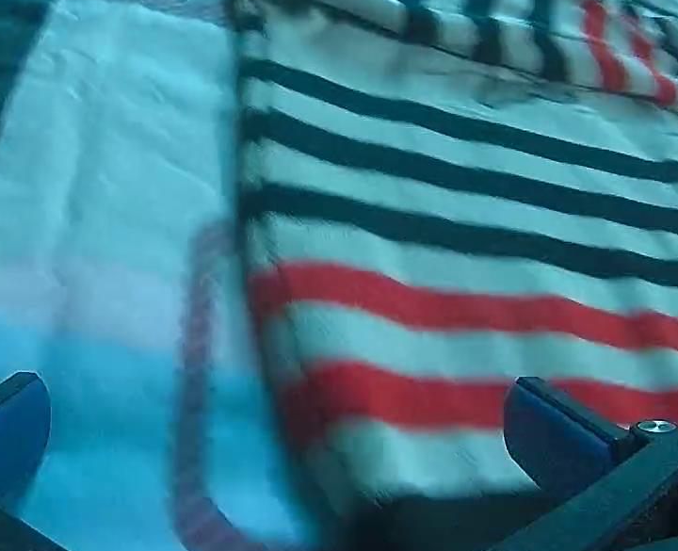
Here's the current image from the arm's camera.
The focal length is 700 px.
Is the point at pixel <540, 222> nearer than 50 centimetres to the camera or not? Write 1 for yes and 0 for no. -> 1
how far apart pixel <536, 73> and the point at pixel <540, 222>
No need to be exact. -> ~12 centimetres.
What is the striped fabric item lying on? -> A pale, blue-tinted surface
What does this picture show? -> A gripper's two dark jaws are in front of a pale fabric item with dark and red stripes, which lies on a light surface with bands of white and blue.
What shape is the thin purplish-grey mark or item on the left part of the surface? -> A long strip with a curved bend
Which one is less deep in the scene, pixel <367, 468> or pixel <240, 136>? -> Pixel <367, 468>.
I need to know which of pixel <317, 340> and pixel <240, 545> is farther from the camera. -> Pixel <317, 340>.
